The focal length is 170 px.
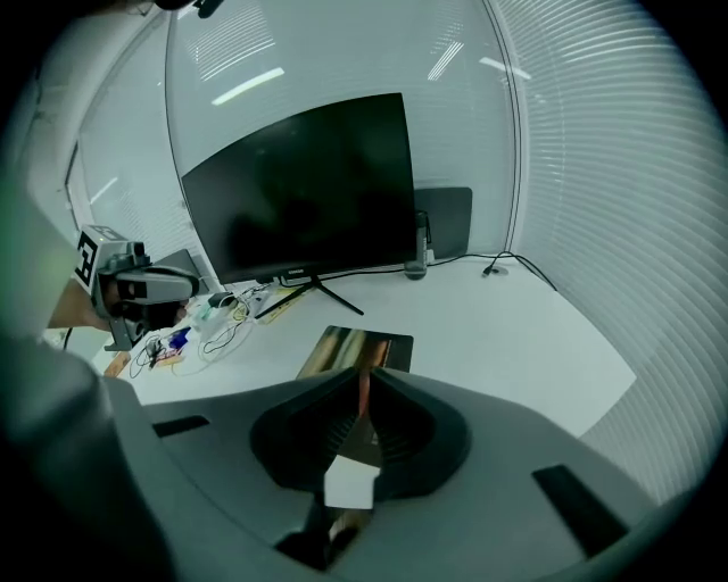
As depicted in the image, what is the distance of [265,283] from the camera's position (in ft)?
1.93

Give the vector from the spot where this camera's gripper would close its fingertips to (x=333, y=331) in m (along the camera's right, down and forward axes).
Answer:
(-0.066, 0.040, 0.270)

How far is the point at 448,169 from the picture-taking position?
419mm

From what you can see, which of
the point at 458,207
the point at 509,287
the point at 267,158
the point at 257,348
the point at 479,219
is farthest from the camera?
the point at 479,219

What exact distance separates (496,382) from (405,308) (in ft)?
0.80

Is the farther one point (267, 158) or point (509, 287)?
point (509, 287)

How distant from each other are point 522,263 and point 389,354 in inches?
22.25

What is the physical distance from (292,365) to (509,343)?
0.43m

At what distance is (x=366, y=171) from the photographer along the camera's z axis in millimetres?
290

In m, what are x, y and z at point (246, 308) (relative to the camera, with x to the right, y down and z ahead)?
(-0.365, 0.056, 0.460)

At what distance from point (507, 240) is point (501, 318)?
0.40 m

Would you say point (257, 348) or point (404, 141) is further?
point (257, 348)

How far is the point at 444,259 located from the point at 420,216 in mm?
220

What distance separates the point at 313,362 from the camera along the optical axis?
313mm

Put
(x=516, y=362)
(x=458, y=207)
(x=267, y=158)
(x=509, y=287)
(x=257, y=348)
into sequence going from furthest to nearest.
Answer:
1. (x=458, y=207)
2. (x=509, y=287)
3. (x=257, y=348)
4. (x=267, y=158)
5. (x=516, y=362)

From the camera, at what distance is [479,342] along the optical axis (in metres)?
0.29

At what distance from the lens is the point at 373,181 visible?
300mm

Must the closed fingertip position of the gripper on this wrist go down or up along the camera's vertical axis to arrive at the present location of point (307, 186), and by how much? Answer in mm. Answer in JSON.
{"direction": "up", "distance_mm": 262}

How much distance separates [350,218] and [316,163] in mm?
131

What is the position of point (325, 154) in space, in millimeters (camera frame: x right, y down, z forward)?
(-77, -260, 273)

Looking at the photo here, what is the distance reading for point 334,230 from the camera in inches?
14.04

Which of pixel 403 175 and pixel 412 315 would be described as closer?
pixel 403 175

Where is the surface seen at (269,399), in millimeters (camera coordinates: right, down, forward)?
(-42, 47, 61)

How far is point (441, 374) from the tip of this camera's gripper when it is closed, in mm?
221

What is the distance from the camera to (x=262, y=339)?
0.38 metres

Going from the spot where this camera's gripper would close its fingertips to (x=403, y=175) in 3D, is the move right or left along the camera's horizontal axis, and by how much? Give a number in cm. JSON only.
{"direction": "right", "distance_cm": 7.8}

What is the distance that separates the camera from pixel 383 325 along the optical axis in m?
0.37
